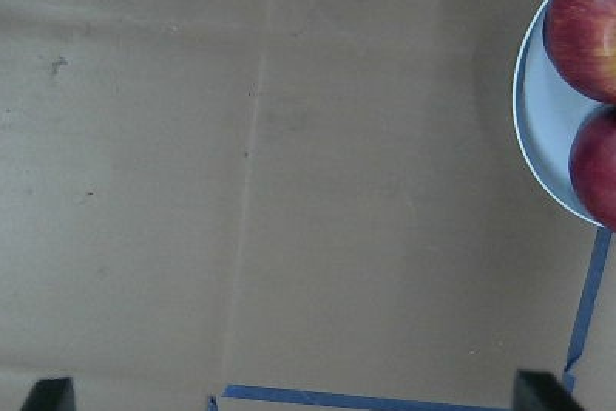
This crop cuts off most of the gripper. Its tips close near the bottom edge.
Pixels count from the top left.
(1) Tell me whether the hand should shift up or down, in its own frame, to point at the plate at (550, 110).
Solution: up
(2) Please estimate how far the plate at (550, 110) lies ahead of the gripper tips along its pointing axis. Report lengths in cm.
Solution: 27.8
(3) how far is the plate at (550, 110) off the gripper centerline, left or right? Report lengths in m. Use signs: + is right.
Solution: 0.174
